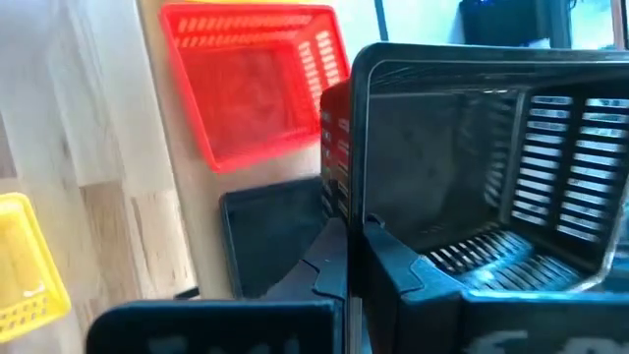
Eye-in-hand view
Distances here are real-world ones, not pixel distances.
Operator: need distance the point at (301, 51) to the point at (380, 103)
Robot: 183 millimetres
Operator: what's the gap in depth from the point at (199, 102) to the point at (301, 51)
Robot: 53 millimetres
Operator: Say the depth of the point at (380, 103).
Robot: 171 millimetres
Operator: I'd like the distance from the camera to the point at (199, 188).
Robot: 263 millimetres
Operator: what depth is the point at (15, 262) at
Robot: 301 millimetres
Operator: Find the distance between the point at (13, 310) and the camera.
Robot: 297 millimetres
Operator: What distance separates the point at (312, 253) from the camera?
Robot: 77 millimetres
Operator: If you measured straight from the point at (199, 102) to the point at (15, 262) with a ruler, what would you get?
Robot: 240 millimetres
